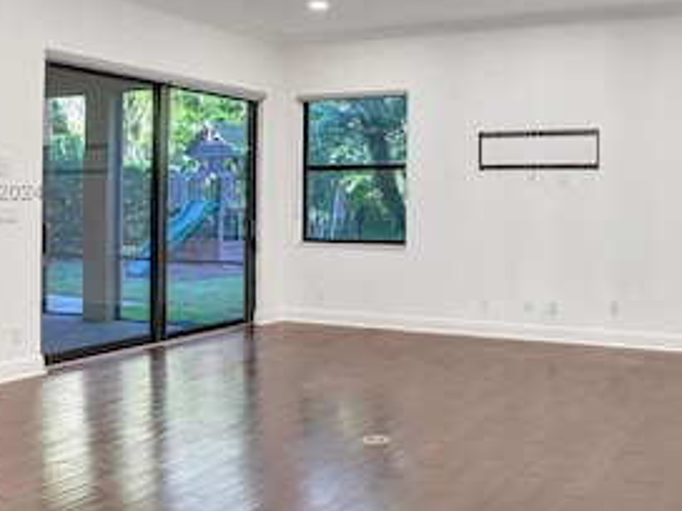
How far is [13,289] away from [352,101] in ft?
11.5

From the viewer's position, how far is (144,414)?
16.0 ft

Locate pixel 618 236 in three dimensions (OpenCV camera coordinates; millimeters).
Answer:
(2432, -154, 6116)

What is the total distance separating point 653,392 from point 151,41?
500 cm

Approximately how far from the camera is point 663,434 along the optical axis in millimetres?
3838

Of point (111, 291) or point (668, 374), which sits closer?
point (668, 374)

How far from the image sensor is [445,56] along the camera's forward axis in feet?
23.0

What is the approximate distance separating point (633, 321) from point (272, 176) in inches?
160

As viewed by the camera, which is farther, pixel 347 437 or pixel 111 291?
pixel 111 291

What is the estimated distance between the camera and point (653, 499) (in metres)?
3.02

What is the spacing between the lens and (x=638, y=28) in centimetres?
591

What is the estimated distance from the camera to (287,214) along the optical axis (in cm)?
822

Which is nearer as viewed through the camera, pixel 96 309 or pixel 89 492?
pixel 89 492

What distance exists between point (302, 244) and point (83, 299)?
7.26ft

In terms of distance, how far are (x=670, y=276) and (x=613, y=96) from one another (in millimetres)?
1668

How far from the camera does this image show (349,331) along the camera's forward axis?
295 inches

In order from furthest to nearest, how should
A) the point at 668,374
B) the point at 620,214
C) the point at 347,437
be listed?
the point at 620,214, the point at 668,374, the point at 347,437

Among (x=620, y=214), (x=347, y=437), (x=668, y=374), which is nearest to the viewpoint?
(x=347, y=437)

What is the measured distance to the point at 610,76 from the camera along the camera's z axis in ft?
19.9

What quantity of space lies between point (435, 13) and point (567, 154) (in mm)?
1759

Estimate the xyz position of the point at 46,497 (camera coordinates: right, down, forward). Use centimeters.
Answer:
(-117, 100, 362)

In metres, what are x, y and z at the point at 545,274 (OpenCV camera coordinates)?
(1.88, 0.18, 6.55)

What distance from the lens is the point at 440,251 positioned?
7149mm
